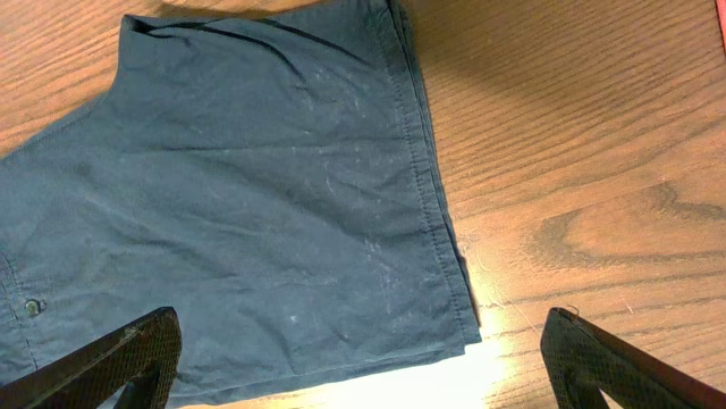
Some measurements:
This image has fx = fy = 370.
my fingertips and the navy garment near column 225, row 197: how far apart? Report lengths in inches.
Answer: 9.7in
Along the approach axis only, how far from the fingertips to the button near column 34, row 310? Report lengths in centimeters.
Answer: 21.3cm
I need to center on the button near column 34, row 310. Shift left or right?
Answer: Left
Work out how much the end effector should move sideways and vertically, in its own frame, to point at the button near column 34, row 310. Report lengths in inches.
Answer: Left 12.9in, then down 7.0in
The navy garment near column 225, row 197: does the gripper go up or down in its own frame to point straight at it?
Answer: Down
